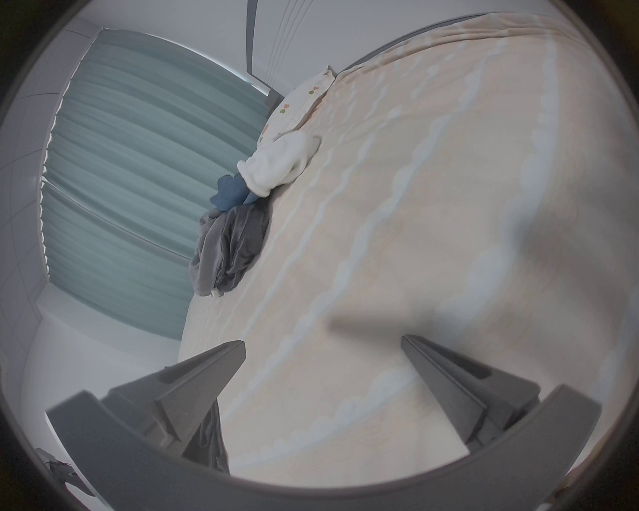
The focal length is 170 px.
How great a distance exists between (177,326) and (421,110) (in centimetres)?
305.7

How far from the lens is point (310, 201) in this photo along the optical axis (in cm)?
22.0

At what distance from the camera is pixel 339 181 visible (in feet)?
0.607

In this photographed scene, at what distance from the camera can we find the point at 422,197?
0.322 feet

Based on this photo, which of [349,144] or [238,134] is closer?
[349,144]

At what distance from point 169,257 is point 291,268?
6.638ft

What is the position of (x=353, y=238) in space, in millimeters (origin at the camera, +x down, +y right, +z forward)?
(-14, 27, 134)

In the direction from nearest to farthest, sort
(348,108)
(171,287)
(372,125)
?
(372,125) → (348,108) → (171,287)

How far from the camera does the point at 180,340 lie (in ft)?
6.877

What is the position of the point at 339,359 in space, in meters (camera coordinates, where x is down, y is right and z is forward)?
(0.067, 0.013, 0.100)

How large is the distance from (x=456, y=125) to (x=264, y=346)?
27.2cm

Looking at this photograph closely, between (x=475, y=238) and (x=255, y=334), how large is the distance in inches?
9.17

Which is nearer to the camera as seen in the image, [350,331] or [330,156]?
[350,331]

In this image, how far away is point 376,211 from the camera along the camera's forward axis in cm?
12.6

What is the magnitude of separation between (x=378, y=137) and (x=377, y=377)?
8.44 inches

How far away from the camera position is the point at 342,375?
94 mm

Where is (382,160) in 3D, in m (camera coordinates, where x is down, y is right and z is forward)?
(-0.089, 0.059, 0.142)

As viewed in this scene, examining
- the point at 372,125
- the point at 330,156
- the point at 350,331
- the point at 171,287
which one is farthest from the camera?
the point at 171,287

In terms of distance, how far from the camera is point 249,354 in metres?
0.193

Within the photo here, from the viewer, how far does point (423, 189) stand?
0.326 ft

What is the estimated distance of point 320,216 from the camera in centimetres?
18.5

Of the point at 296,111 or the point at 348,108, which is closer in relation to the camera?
the point at 348,108

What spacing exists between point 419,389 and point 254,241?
285mm
